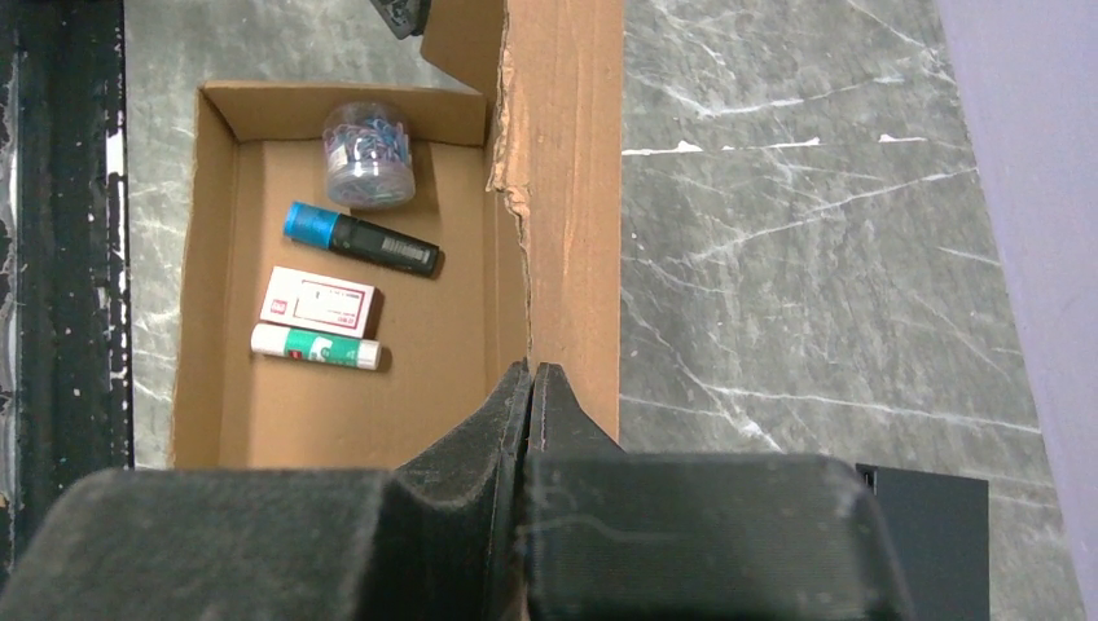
Suppose the arm on whichever side of the frame is closer handles the plain brown corrugated cardboard box @ (257, 406). Is that the right-side arm?
=> No
Suppose the small red-and-white box @ (317, 303) gets nudged to the right in the picture; would it end up more centred?
=> Yes
